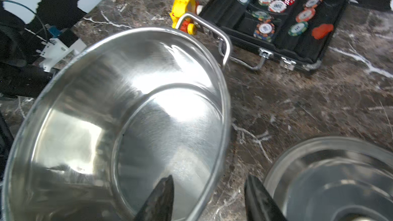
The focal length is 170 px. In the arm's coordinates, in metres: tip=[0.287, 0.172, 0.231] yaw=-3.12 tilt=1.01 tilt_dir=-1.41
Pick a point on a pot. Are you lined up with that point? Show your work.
Pot: pixel (93, 114)
Going straight down, the gripper lands at: (237, 189)
Offset right in the picture ≈ -0.238 m
Offset up in the picture ≈ 0.106 m
Picture right, in the arm's axes = (cos(yaw), sin(yaw)) = (cos(-3.12), sin(-3.12)) = (-1.000, -0.022)
Picture up, in the arm's axes = (-sin(yaw), cos(yaw)) = (0.022, -1.000)
Move = offset right × picture right + offset up × picture up = -0.238 × (-1.000, -0.022) + 0.106 × (0.022, -1.000) = (0.240, -0.101) m
New position = tip + move = (0.287, 0.172) + (0.240, -0.101) = (0.527, 0.071) m
Length of the move = √(0.240² + (-0.101)²) = 0.260 m
Lined up (within 0.02 m)? 0.260 ≥ 0.02, so no
